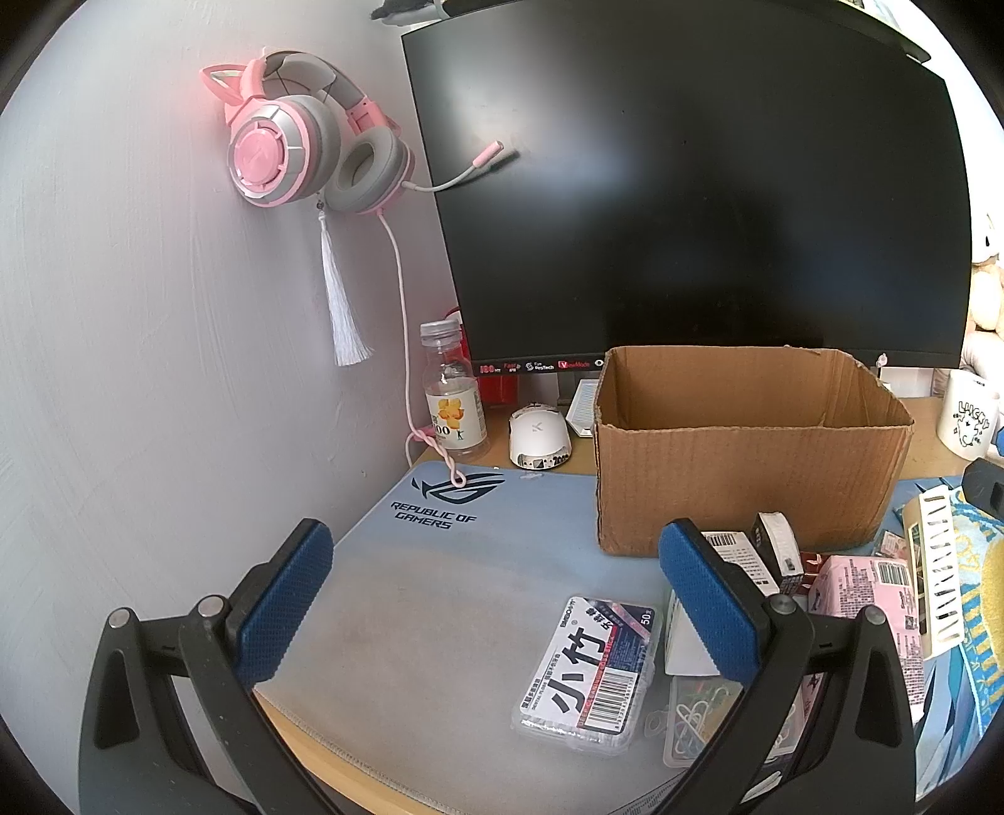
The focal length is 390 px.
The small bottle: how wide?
Around 0.052 meters, I'd say.
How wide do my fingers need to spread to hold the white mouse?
That'd be about 0.060 meters.
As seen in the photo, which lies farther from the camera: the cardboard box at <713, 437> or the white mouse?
The white mouse lies farther out.
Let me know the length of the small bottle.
Probably 0.148 meters.
